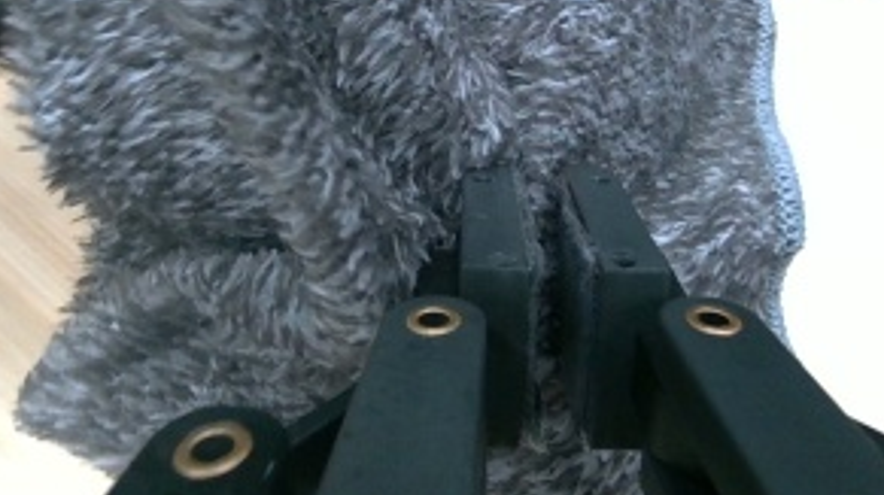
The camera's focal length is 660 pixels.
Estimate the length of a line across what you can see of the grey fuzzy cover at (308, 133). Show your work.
Actual size ≈ 14.2 cm
Endpoints: (37, 142), (772, 118)
Apparent size = sqrt((772 - 37)^2 + (142 - 118)^2) = 735 px
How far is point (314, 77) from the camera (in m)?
0.092
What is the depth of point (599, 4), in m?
0.126
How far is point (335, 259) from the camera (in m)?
0.087
